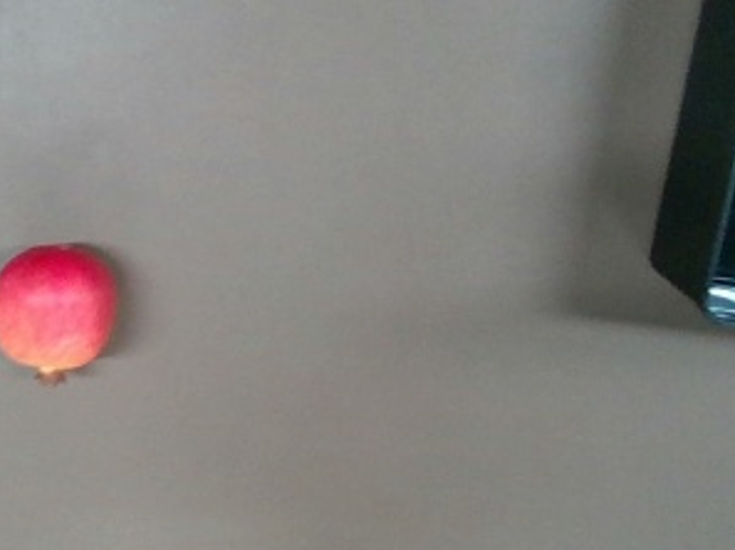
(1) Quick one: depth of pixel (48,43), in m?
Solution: Roughly 0.581 metres from the viewpoint.
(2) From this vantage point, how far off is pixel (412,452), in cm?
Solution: That's 66.0 centimetres.
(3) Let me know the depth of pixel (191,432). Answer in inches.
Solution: The camera is 25.3 inches from pixel (191,432).
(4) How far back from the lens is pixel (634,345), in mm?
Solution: Maybe 659 millimetres.
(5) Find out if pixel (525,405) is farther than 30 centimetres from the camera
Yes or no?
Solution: Yes.
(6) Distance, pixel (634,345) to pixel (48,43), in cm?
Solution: 42.6 centimetres or so.
